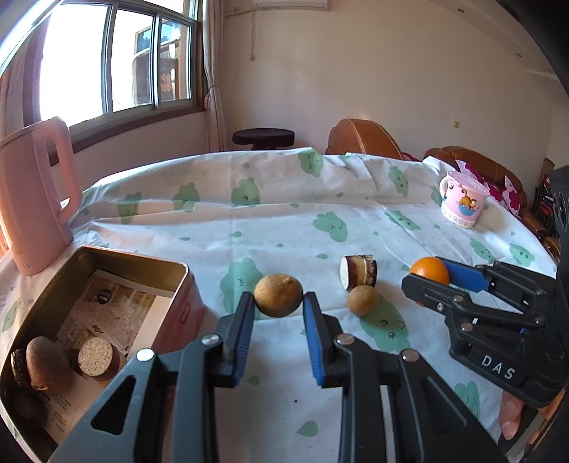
Which horizontal direction in the image must a gripper holding the pink cartoon cup go to deliver it to the round brown fruit located at x=278, y=295, left or right?
=> Left.
Which border of the image, left or right, is farther from the pink tin box located at x=185, y=281?
=> Right.
If the robot shifts sideways to the camera's left, does it go toward or away from the pink tin box located at x=185, y=281?
=> Toward.
